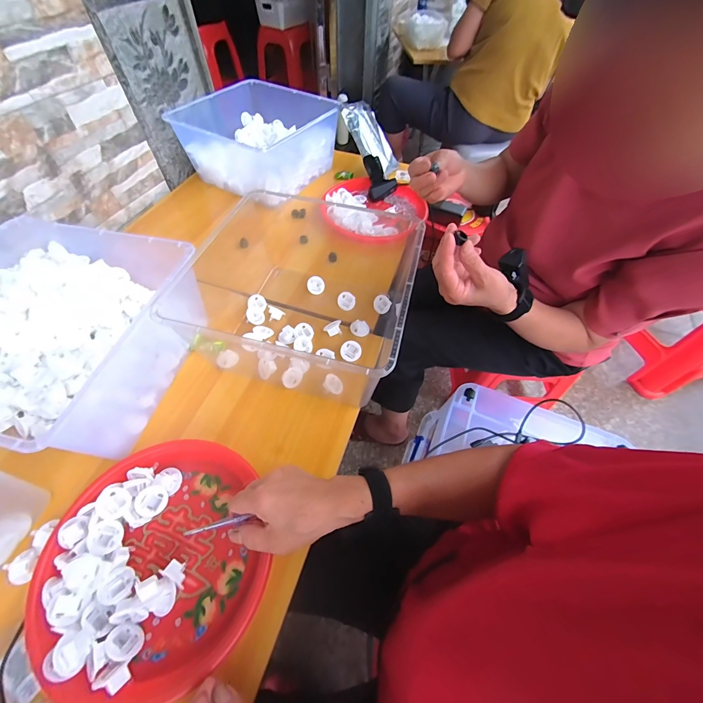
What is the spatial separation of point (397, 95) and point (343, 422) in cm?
150.2

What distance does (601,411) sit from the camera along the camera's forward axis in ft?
3.402

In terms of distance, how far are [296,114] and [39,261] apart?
65.3cm

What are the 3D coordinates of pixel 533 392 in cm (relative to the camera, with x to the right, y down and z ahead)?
(62.0, 13.9, 106.1)

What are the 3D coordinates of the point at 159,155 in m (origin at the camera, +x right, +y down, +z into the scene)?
(-0.440, -0.451, 0.716)

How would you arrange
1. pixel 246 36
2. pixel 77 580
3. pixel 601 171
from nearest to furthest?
pixel 77 580, pixel 601 171, pixel 246 36

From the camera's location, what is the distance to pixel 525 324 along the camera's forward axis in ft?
1.524

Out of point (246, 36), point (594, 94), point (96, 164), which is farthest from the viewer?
point (246, 36)

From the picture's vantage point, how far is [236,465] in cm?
39.8

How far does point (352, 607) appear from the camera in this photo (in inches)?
16.99

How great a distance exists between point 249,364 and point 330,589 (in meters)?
0.350

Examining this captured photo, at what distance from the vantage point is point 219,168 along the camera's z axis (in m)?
0.720

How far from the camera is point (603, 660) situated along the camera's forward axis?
0.146 m

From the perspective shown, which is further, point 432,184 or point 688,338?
point 688,338

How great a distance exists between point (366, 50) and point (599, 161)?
1625mm

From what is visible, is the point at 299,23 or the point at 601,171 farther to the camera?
the point at 299,23

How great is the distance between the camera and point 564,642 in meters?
0.160

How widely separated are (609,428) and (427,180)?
1.052 meters

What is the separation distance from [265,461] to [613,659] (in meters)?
0.362

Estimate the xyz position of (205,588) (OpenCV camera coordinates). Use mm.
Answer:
(-160, 261, 343)

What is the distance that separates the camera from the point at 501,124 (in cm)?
121.1

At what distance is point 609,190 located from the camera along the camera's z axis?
42.5 centimetres

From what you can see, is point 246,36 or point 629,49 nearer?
point 629,49
